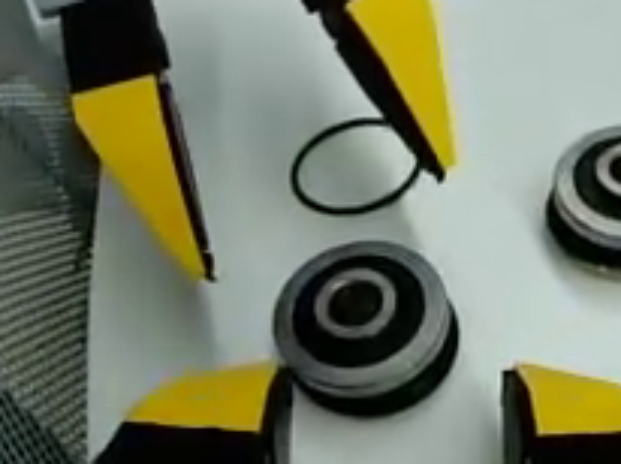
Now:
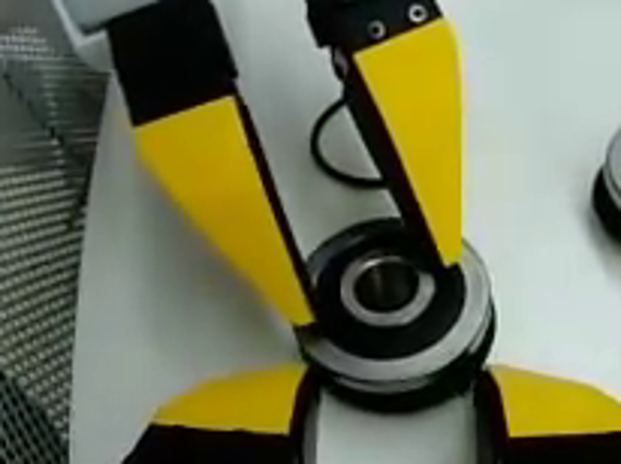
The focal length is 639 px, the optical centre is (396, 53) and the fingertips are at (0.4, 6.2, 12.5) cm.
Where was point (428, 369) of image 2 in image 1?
[398, 374]
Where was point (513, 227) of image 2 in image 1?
[474, 245]
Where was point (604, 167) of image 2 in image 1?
[554, 186]
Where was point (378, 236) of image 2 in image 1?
[348, 258]
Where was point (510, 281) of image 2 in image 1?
[472, 294]
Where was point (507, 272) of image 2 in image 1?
[463, 285]
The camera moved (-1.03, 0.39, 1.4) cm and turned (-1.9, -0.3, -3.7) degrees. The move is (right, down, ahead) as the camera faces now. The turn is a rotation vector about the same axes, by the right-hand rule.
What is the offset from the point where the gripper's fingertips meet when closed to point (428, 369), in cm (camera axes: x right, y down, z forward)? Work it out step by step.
Same point in image 1: (398, 374)
Lens distortion: too large to triangulate
Estimated depth: about 10.9 cm
Right of the camera: about 0.6 cm
Down from the camera: about 5.9 cm
From the fingertips = (right, down, depth) - fingertips = (0.6, 5.9, 10.9) - (0.4, 6.2, 12.5) = (0.2, -0.3, -1.6) cm
Between the fingers? yes
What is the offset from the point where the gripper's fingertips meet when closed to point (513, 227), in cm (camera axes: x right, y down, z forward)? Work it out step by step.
Same point in image 1: (474, 245)
Lens distortion: small
Corrected for the turn = (474, 245) rotated by (1.9, 0.3, 3.7) degrees = (465, 227)
Disparity in x = 465 - 513 = -48 px
Pixels from centre = 465 - 396 = 69 px
Depth = (focal length * move right - pixels from centre * move ahead) / disparity = (639 * (-1.03) - 69 * 1.4) / (-48) = (-658.17 - 96.6) / (-48) = -754.77 / (-48) = 15.7 cm
Right of the camera: about 3.0 cm
Down from the camera: about 4.5 cm
From the fingertips = (right, down, depth) - fingertips = (3.0, 4.5, 15.7) - (0.4, 6.2, 12.5) = (2.6, -1.7, 3.2) cm
Between the fingers? no
